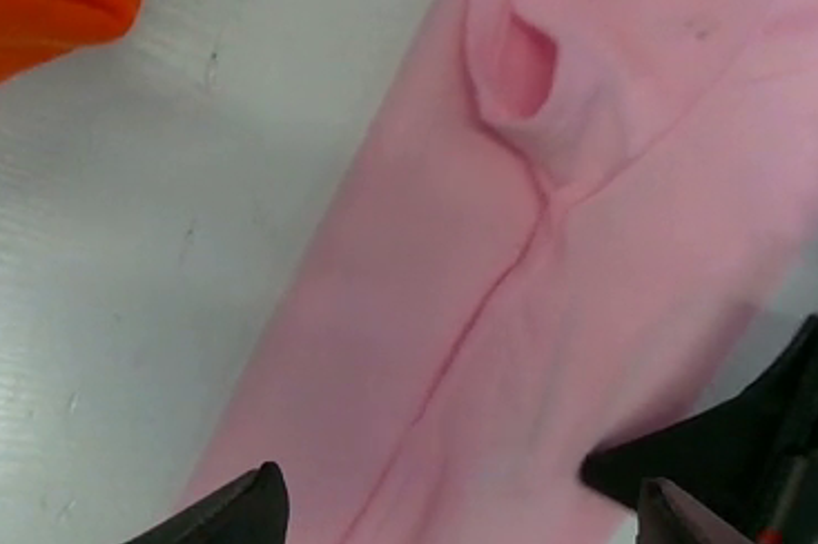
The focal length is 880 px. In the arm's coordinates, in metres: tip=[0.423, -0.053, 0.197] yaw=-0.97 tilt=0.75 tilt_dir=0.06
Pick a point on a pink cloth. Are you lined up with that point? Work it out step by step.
Pink cloth: pixel (672, 39)
Where the gripper would land if it went straight down: (257, 316)
Error right in the picture ≈ 0.166 m
Error up in the picture ≈ 0.102 m
Picture right, in the arm's axes = (cos(yaw), sin(yaw)) = (cos(-0.97), sin(-0.97)) = (0.565, -0.825)
Picture up, in the arm's axes = (-sin(yaw), cos(yaw)) = (0.825, 0.565)
Move = error right * picture right + error up * picture up = 0.166 * (0.565, -0.825) + 0.102 * (0.825, 0.565) = (0.178, -0.079) m
New position = tip + move = (0.423, -0.053) + (0.178, -0.079) = (0.601, -0.132) m
Length of the move = sqrt(0.178^2 + (-0.079)^2) = 0.195 m
Lined up (within 0.02 m)? 0.195 >= 0.02, so no
